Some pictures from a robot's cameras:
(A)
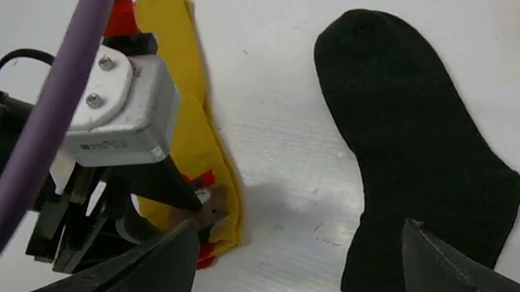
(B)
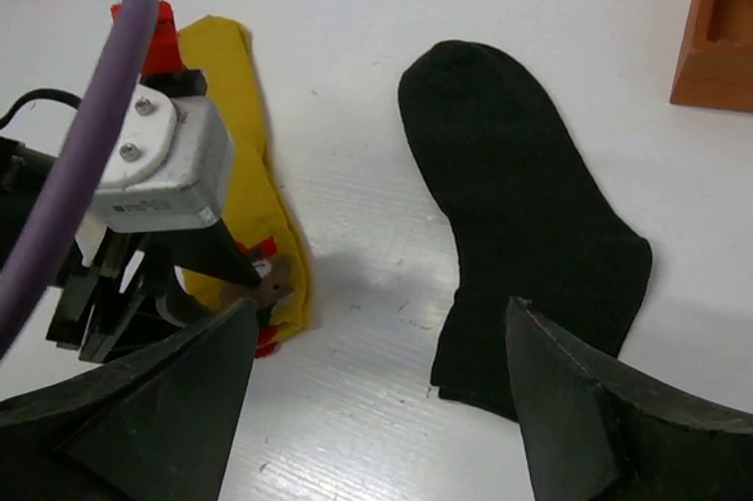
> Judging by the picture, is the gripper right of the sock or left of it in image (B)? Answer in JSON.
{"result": "right"}
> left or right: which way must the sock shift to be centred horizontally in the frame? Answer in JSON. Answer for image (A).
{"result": "right"}
